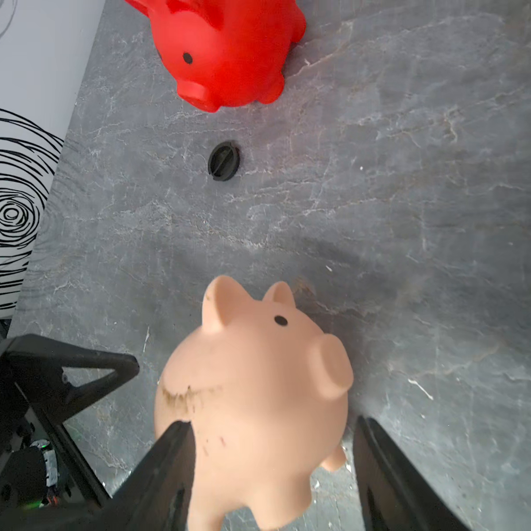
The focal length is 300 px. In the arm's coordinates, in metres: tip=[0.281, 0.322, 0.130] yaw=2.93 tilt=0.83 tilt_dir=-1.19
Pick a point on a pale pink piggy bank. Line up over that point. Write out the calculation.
Pale pink piggy bank: at (256, 379)
Going straight down, the gripper lands at: (333, 400)
Offset right in the picture ≈ -0.026 m
Offset up in the picture ≈ 0.011 m
Picture right, in the arm's axes = (cos(yaw), sin(yaw)) = (cos(2.93), sin(2.93)) = (-0.978, 0.210)
Picture up, in the arm's axes = (-sin(yaw), cos(yaw)) = (-0.210, -0.978)
Move = offset right · picture right + offset up · picture up = -0.026 · (-0.978, 0.210) + 0.011 · (-0.210, -0.978) = (0.023, -0.016) m
Target = tip + move = (0.281, 0.322) + (0.023, -0.016) = (0.304, 0.306) m
Length of the move = √(0.023² + (-0.016)²) = 0.028 m
Lined up to begin with (within 0.02 m)? 0.028 ≥ 0.02, so no
